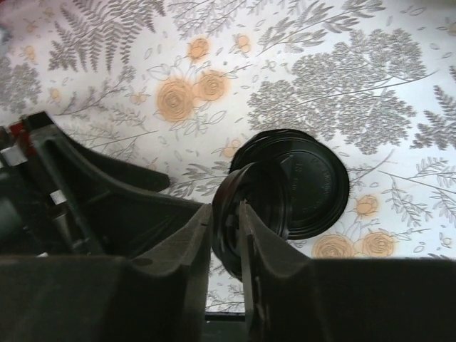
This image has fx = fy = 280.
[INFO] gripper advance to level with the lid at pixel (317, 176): 0.062 m
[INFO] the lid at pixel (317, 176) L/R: right
